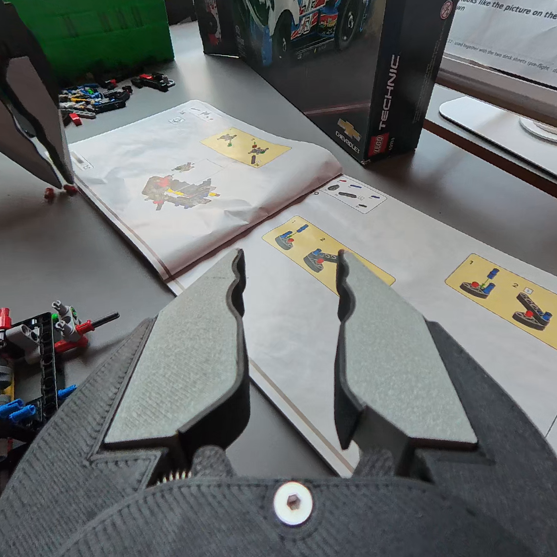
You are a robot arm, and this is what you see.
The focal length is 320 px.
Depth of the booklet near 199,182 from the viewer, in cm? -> Estimated at 30.3 cm.
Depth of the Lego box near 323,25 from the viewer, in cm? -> Estimated at 30.8 cm.
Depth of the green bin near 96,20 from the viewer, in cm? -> Estimated at 47.8 cm.
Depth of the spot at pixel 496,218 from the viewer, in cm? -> Estimated at 25.8 cm.
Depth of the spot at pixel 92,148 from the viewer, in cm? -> Estimated at 36.9 cm.
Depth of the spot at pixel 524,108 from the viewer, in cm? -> Estimated at 25.3 cm.
